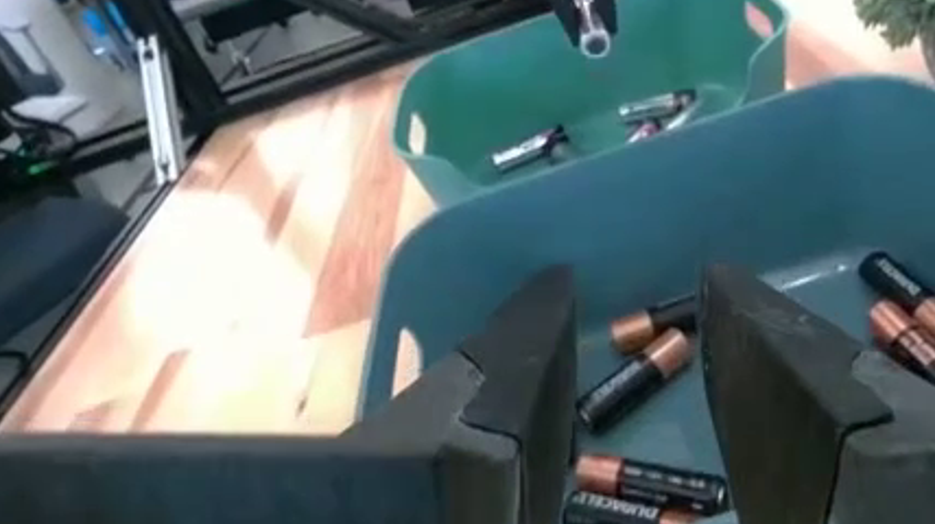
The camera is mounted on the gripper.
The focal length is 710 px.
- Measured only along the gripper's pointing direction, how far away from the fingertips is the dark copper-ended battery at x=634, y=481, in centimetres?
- Close to 8.2 cm.
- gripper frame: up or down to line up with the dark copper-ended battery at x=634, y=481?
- In the gripper frame, pointing straight at the dark copper-ended battery at x=634, y=481 requires the gripper to move down.
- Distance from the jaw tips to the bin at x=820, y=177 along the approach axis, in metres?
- About 0.166 m.
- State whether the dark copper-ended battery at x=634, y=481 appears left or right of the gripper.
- Looks like right.
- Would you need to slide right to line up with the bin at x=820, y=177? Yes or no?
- Yes.
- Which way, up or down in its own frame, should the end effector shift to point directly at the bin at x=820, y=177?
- In the gripper's frame, the vertical direction toward the bin at x=820, y=177 is down.
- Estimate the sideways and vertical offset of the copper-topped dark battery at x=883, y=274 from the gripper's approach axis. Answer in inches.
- Shift 4.3 in to the right and 2.8 in down.
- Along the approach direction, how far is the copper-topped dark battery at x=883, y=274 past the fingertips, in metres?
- I'd say 0.140 m.
